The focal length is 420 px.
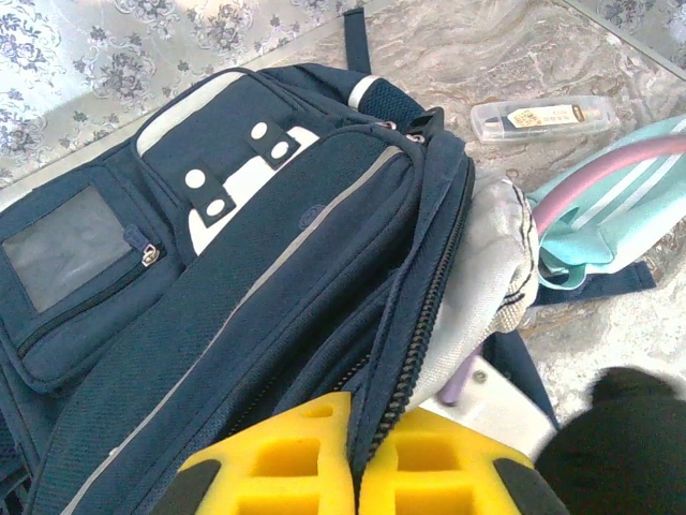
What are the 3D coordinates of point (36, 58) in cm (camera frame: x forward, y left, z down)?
(35.6, 26.7, -17.1)

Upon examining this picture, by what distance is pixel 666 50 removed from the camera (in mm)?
460

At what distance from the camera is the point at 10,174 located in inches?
16.09

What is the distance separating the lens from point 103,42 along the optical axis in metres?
0.378

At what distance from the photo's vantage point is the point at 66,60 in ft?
1.219

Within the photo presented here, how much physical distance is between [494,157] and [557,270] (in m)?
0.136

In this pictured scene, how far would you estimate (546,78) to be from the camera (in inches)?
17.62

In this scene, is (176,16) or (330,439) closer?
(330,439)

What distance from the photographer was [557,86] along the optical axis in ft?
1.453

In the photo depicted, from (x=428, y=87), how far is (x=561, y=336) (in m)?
0.282

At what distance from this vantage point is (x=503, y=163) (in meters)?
0.402

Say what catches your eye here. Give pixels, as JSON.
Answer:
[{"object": "student bag", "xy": [269, 269]}]

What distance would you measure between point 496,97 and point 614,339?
0.263 metres

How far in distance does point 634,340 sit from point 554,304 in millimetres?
68

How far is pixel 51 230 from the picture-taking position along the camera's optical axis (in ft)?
1.010

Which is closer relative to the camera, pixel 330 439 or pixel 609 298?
pixel 330 439

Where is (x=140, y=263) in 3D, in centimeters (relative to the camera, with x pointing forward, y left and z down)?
(27.9, 13.8, 0.3)

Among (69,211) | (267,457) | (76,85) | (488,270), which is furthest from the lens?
(76,85)
